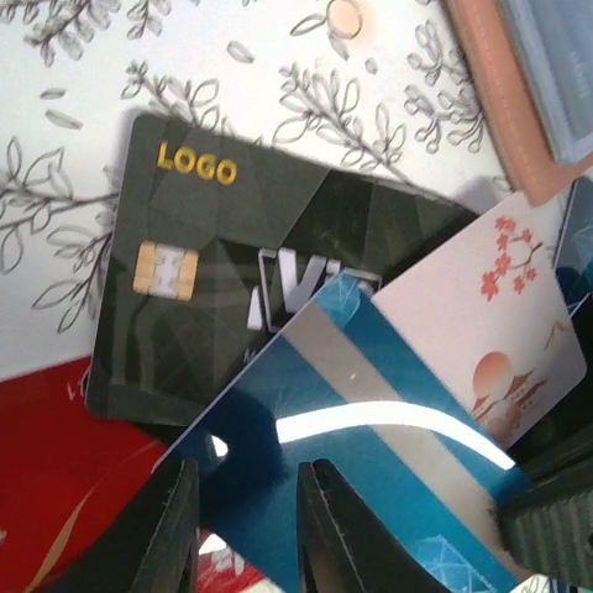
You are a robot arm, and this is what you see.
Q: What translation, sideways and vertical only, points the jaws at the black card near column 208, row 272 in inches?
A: Move 0.3 inches left and 1.3 inches up to align with the black card near column 208, row 272.
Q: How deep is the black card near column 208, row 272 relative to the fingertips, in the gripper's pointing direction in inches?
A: Close to 0.8 inches.
